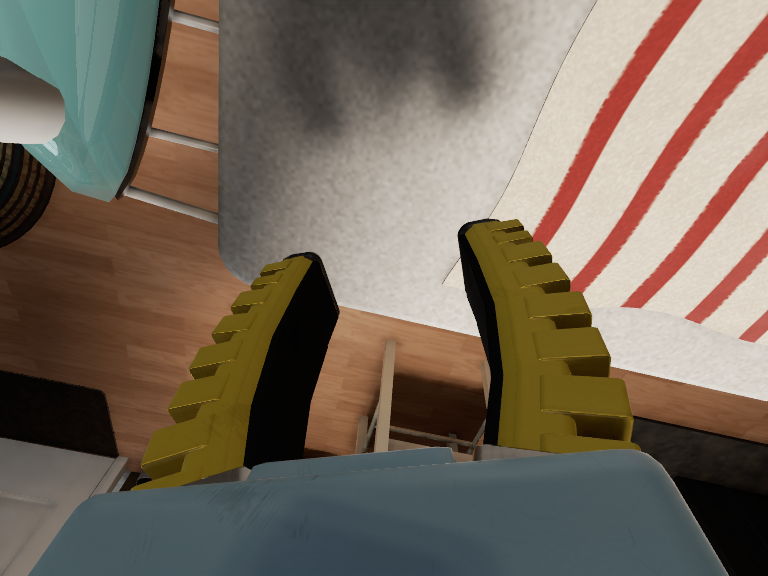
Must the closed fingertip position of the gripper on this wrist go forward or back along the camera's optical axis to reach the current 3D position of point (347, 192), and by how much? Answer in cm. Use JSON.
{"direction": "forward", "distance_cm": 10.3}

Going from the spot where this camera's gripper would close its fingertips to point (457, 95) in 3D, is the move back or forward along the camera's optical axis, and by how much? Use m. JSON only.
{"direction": "forward", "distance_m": 0.070}

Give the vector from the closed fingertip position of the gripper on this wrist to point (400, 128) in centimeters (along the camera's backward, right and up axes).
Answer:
(-8.1, 0.6, 8.6)

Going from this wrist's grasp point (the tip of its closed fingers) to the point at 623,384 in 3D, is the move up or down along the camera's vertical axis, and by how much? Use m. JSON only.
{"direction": "down", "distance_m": 0.019}

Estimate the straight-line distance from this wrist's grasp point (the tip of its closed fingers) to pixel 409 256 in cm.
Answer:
12.6

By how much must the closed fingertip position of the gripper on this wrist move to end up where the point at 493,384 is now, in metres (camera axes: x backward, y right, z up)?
(0.066, 0.017, -0.021)

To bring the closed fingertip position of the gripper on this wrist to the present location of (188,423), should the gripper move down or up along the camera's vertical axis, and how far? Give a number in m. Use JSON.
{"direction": "down", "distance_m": 0.030}

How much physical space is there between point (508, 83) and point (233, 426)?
0.681 feet

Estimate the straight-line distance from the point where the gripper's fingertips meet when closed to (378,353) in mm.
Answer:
1370

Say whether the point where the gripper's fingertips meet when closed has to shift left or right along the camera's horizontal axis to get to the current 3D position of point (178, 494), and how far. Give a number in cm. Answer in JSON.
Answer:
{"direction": "left", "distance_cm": 3.2}

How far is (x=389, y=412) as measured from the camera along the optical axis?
1207 millimetres

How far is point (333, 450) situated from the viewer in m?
1.827

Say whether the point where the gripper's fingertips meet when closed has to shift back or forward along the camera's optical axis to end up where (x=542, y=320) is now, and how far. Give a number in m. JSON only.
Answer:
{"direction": "back", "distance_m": 0.057}

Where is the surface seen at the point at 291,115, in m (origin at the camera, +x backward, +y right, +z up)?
(-0.221, -0.051, 0.096)

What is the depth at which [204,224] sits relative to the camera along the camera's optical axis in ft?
4.060

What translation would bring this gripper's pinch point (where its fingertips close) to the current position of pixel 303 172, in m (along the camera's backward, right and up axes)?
(-0.097, -0.052, 0.066)

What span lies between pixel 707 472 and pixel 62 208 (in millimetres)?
2675

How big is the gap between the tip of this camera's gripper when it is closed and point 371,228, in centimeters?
12.1

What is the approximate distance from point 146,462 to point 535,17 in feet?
0.760

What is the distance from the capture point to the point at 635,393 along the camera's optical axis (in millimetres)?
1523
